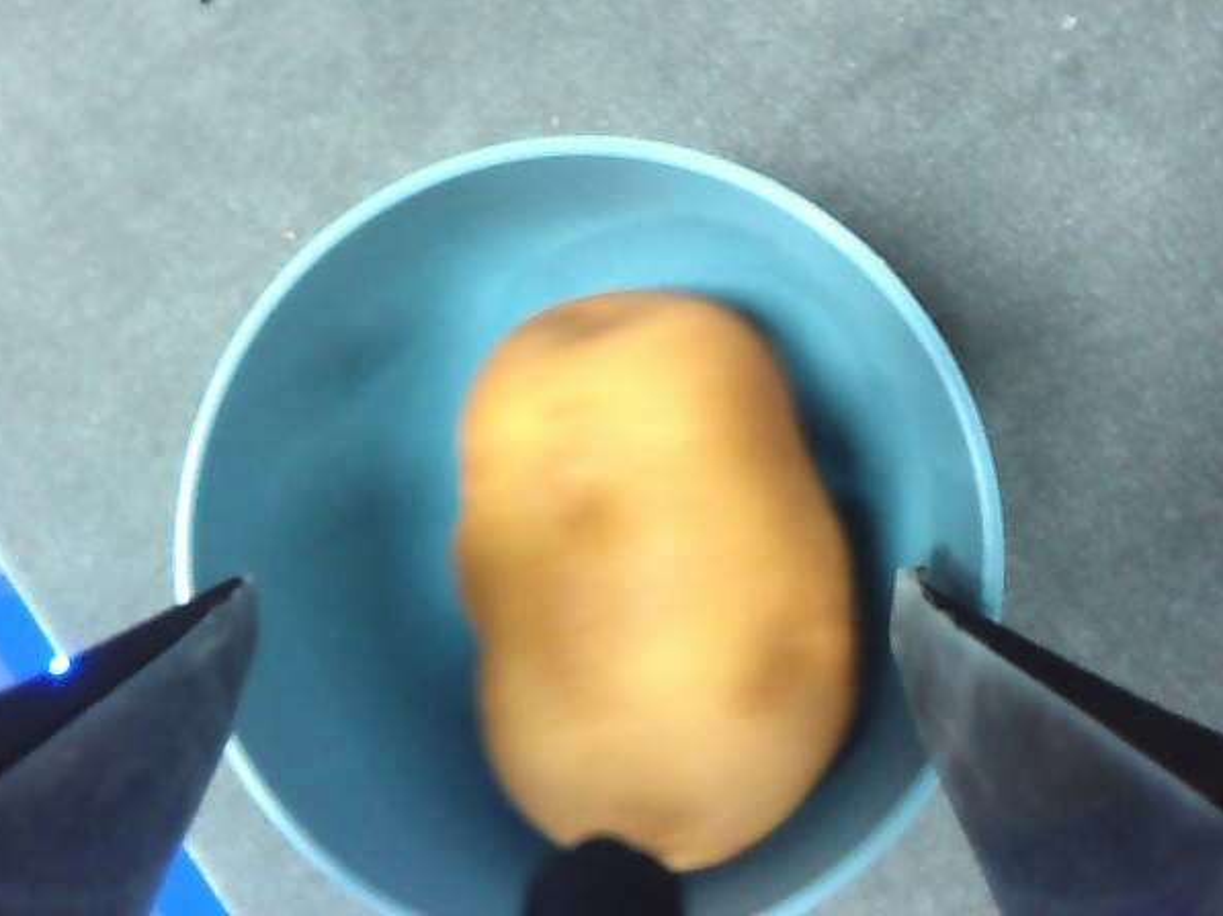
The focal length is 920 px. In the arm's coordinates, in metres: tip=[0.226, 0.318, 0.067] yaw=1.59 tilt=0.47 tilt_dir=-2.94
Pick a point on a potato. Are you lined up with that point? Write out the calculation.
Potato: at (654, 566)
Spot straight below the gripper: (591, 599)
Gap right in the image ≈ 0.009 m
Gap up in the image ≈ 0.005 m
Image right, in the arm's axes = (cos(yaw), sin(yaw)) = (cos(1.59), sin(1.59)) = (-0.019, 1.000)
Image up, in the arm's axes = (-sin(yaw), cos(yaw)) = (-1.000, -0.019)
Move = gap right × image right + gap up × image up = 0.009 × (-0.019, 1.000) + 0.005 × (-1.000, -0.019) = (-0.005, 0.009) m
Target = tip + move = (0.226, 0.318) + (-0.005, 0.009) = (0.221, 0.327) m
Distance to move = √((-0.005)² + 0.009²) = 0.010 m
Lined up (within 0.02 m)? 0.010 < 0.02, so yes
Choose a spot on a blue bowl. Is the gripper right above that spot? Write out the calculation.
Blue bowl: at (318, 486)
Spot straight below the gripper: (591, 599)
Gap right in the image ≈ -0.052 m
Gap up in the image ≈ 0.016 m
Image right, in the arm's axes = (cos(yaw), sin(yaw)) = (cos(1.59), sin(1.59)) = (-0.019, 1.000)
Image up, in the arm's axes = (-sin(yaw), cos(yaw)) = (-1.000, -0.019)
Move = gap right × image right + gap up × image up = -0.052 × (-0.019, 1.000) + 0.016 × (-1.000, -0.019) = (-0.015, -0.052) m
Target = tip + move = (0.226, 0.318) + (-0.015, -0.052) = (0.211, 0.266) m
Distance to move = √((-0.015)² + (-0.052)²) = 0.054 m
Lined up (within 0.02 m)? 0.054 ≥ 0.02, so no
